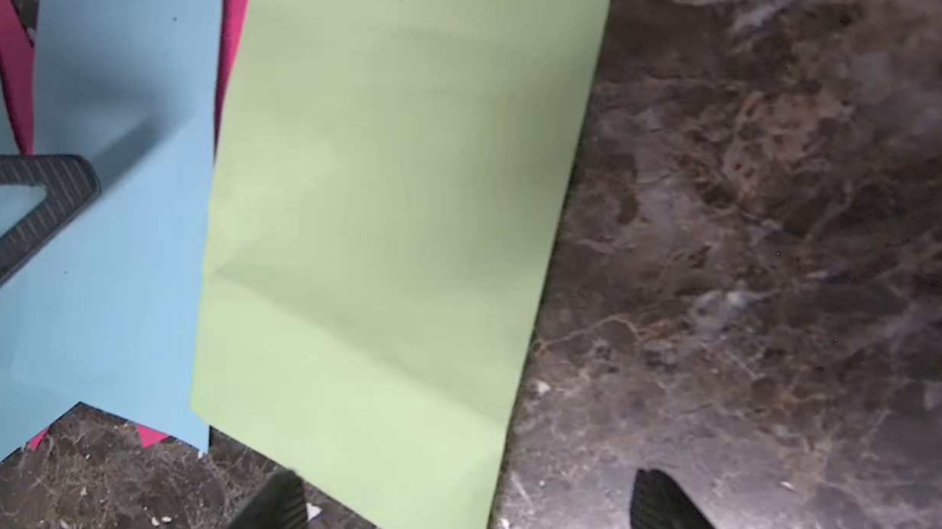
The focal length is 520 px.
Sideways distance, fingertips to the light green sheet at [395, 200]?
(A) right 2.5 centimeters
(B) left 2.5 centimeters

B

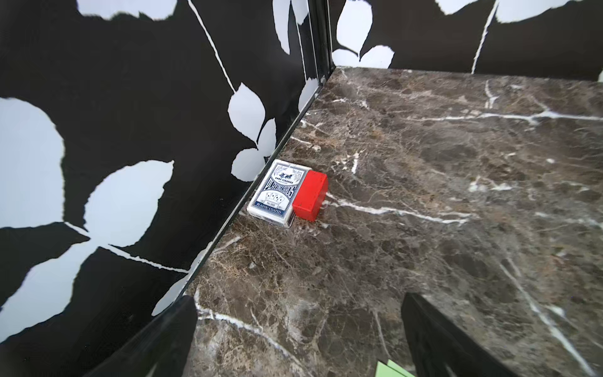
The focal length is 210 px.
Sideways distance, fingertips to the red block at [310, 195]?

right 1.9 centimeters

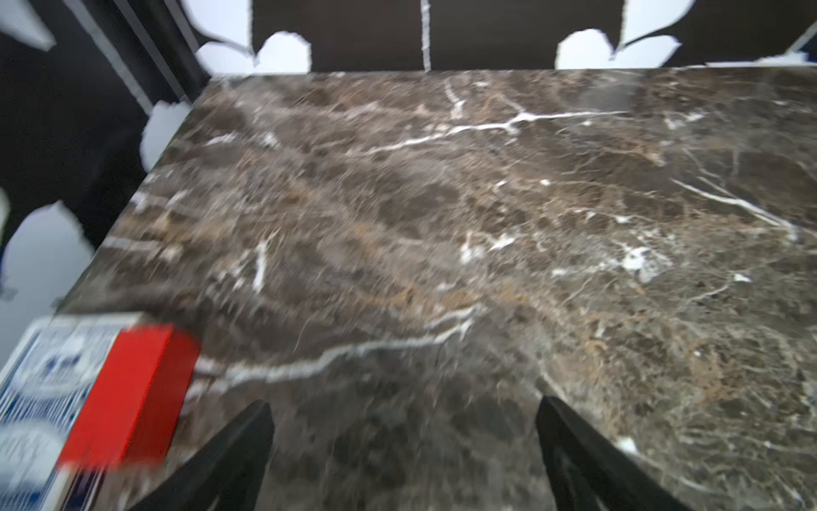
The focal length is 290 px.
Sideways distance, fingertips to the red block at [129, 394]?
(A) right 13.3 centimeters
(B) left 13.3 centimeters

B

